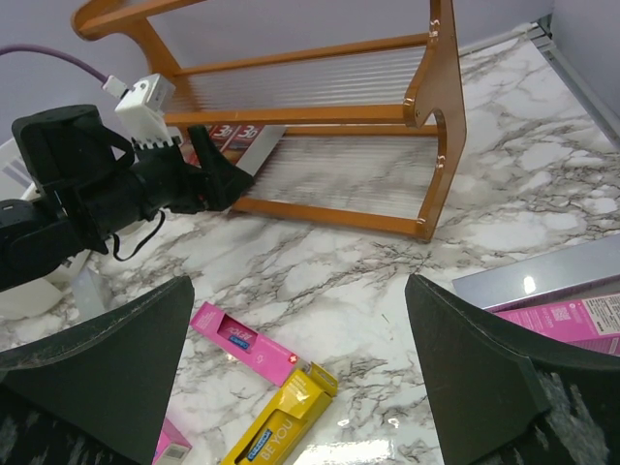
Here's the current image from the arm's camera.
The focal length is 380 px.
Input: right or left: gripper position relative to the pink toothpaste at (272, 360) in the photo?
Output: right
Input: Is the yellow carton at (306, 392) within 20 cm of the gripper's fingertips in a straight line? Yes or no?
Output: no
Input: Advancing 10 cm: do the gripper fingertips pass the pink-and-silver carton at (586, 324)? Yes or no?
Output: yes
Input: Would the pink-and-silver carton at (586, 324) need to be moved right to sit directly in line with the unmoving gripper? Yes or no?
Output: no
